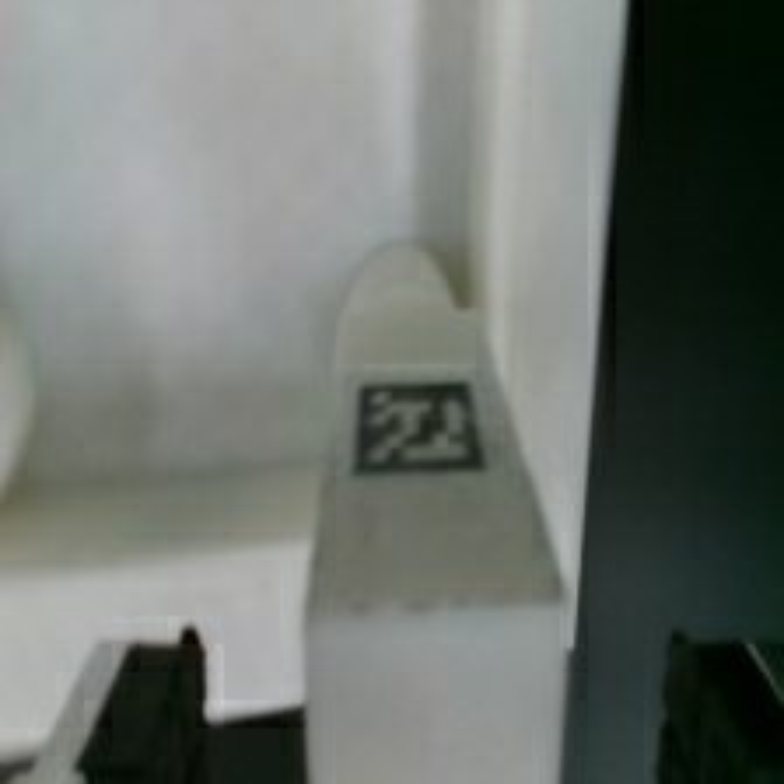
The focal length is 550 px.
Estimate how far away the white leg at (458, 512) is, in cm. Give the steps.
True size: about 3.2 cm
Endpoints: (320, 512), (540, 512)
Apparent size = 540 - 320 = 220 px
Depth = focal length * true size / apparent size = 550 * 3.2 / 220 = 8.0 cm
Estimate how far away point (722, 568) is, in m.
0.187
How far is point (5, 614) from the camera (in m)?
0.133
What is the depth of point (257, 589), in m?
0.138
